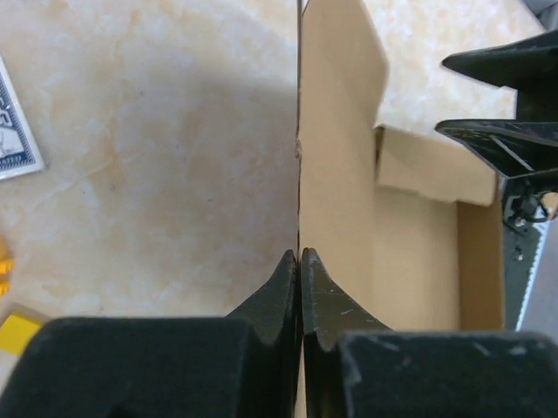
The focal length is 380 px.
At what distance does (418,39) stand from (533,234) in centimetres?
34.5

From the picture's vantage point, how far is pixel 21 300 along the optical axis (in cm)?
29.8

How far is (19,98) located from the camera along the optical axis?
302 mm

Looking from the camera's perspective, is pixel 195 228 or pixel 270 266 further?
pixel 270 266

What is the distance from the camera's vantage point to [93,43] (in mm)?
324

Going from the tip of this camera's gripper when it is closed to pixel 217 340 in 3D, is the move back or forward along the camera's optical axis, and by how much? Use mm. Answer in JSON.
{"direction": "back", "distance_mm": 116}

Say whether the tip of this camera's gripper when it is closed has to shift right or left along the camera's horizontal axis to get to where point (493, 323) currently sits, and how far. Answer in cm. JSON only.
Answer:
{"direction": "right", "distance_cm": 21.9}

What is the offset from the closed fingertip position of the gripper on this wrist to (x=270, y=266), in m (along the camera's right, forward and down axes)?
(-0.017, 0.234, 0.039)

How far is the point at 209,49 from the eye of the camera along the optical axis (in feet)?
1.196

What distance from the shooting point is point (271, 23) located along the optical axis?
1.288 feet

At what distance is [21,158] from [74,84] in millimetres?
76

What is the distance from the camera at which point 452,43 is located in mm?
505

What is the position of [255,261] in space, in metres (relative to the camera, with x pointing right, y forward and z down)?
(-0.023, 0.376, 0.052)

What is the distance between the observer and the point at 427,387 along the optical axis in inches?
1.16

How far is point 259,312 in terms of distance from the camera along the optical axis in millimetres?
85

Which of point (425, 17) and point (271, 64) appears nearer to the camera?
point (271, 64)

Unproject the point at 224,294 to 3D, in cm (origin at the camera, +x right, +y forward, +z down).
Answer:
(-5.1, 36.2, 8.2)

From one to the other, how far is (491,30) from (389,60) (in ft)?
0.714

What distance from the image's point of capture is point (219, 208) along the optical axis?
36.3 cm

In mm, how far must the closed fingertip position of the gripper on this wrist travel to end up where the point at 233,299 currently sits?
233

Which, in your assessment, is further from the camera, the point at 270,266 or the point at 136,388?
the point at 270,266

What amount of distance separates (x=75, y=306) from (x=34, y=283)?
0.034m

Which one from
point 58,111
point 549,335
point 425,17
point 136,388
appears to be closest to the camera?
point 136,388

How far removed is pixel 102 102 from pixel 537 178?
56.7 centimetres

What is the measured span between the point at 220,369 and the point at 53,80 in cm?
35.1

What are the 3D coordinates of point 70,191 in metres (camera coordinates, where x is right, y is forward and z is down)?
(-0.168, 0.314, -0.015)

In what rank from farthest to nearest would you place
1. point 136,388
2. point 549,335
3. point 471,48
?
point 549,335, point 471,48, point 136,388
